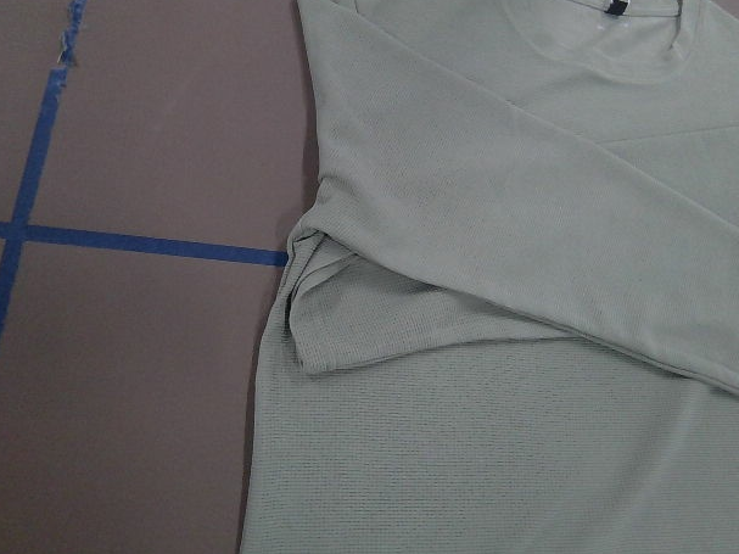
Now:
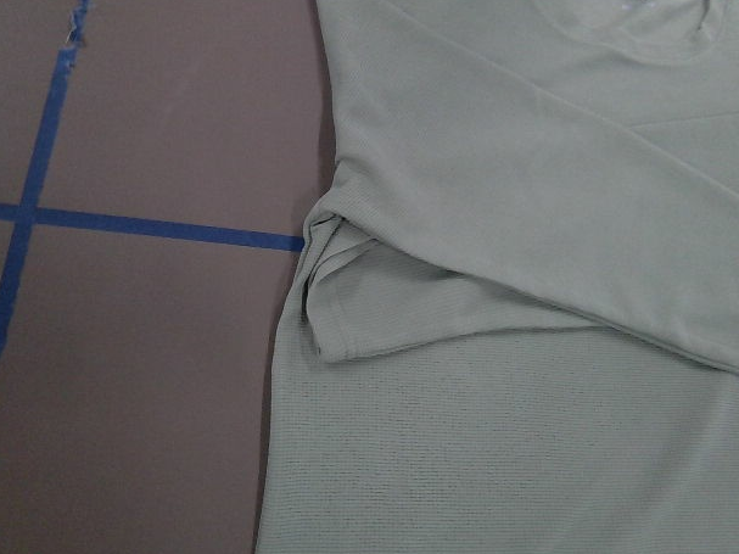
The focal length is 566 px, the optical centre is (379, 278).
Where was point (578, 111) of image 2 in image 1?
[553, 129]
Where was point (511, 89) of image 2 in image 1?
[489, 108]
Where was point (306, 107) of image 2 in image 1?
[290, 126]
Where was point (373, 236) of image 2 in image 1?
[354, 251]
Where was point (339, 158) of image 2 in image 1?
[322, 176]
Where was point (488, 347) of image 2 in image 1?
[465, 358]
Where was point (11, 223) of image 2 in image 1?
[2, 240]
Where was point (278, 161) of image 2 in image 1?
[262, 178]
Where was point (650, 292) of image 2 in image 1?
[620, 304]
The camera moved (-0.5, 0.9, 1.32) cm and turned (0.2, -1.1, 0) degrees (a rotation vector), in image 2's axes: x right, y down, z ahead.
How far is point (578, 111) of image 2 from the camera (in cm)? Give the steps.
Same point in image 1: (553, 129)
Lens distortion: small
Without the rotation = (553, 129) rotated by (-0.2, 1.1, 0) degrees = (565, 130)
Disparity in y = 130 - 111 = 19 px
Pixels from centre = 130 - 278 = -148 px
Depth = (focal length · move down - pixels from centre · move ahead) / disparity = (566 · 0.9 - (-148) · 1.32) / 19 = (509.4 - (-195.36)) / 19 = 704.76 / 19 = 37.1 cm
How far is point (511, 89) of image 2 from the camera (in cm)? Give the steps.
Same point in image 1: (489, 108)
Lens distortion: small
Without the rotation = (489, 108) rotated by (-0.2, 1.1, 0) degrees = (500, 109)
Disparity in y = 109 - 89 = 20 px
Pixels from centre = 109 - 278 = -169 px
Depth = (focal length · move down - pixels from centre · move ahead) / disparity = (566 · 0.9 - (-169) · 1.32) / 20 = (509.4 - (-223.08)) / 20 = 732.48 / 20 = 36.6 cm
